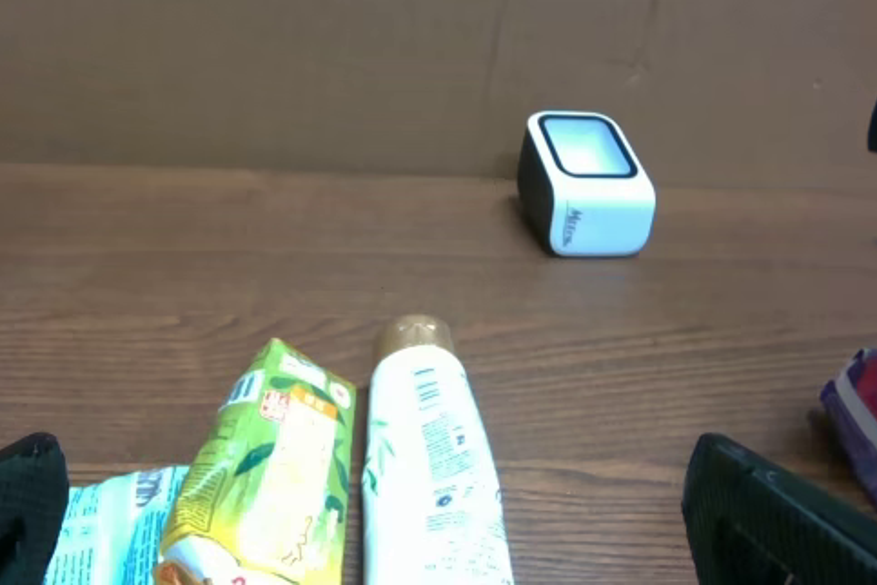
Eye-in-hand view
- Which direction, left or right, aligns the end effector with the small white box-shaped scanner seen at (583, 182)? Tell me briefly.
- My answer: right.
- L/R offset to the white tube seen at (433, 520) from the tips? Tell me briefly.
- 1 inch to the right or so.
- How far does the arm still need to advance before the fingertips are even with the white tube seen at (433, 520)? Tell me briefly.
- The white tube seen at (433, 520) is 4 inches ahead.
- What is the forward (approach-axis) distance from the jaw tips to the small white box-shaped scanner seen at (583, 182)? Tell me briefly.
- Approximately 15 inches.
- In the wrist camera image, does the gripper need to move up or down to point straight at the white tube seen at (433, 520)? Tell me briefly.
- It has to go down to point at the white tube seen at (433, 520).
